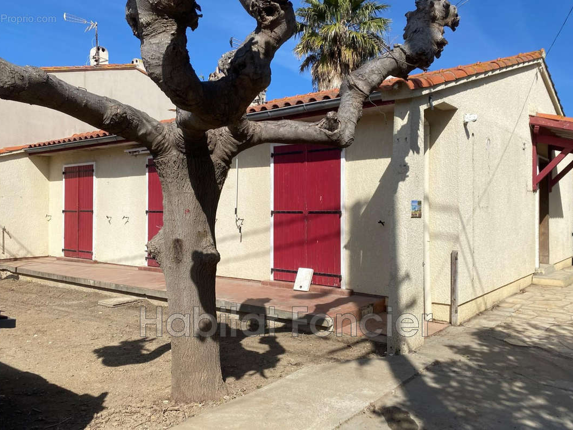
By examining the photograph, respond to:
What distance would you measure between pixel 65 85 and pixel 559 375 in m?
4.87

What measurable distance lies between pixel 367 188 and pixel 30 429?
16.3 ft

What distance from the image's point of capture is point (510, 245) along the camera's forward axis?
7.86 metres

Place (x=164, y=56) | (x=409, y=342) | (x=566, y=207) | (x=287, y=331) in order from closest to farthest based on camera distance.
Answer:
(x=164, y=56) < (x=409, y=342) < (x=287, y=331) < (x=566, y=207)

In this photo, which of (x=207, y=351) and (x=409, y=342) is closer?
(x=207, y=351)

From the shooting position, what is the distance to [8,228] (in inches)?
448

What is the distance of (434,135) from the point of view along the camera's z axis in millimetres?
6319

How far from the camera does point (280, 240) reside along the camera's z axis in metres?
7.66

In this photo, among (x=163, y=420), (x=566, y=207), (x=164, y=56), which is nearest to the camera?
(x=164, y=56)

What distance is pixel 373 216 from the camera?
6.69 m

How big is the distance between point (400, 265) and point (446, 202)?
169 centimetres

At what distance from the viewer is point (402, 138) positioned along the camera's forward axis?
5.08 metres

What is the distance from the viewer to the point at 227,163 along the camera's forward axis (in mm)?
3893

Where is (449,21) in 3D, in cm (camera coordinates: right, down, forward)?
(184, -218, 519)

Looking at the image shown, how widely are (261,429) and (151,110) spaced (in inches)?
549

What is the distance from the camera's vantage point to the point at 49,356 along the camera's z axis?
5300 mm

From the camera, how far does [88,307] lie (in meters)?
7.85

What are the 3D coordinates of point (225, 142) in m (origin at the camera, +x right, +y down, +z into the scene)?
(-0.50, -0.60, 3.80)

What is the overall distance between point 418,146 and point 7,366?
5.07 metres

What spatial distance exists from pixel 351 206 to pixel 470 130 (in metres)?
1.99

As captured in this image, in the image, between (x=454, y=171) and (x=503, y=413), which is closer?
(x=503, y=413)

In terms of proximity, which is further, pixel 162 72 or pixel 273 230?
pixel 273 230

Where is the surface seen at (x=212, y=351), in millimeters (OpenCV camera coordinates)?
(-612, 1130, 3813)
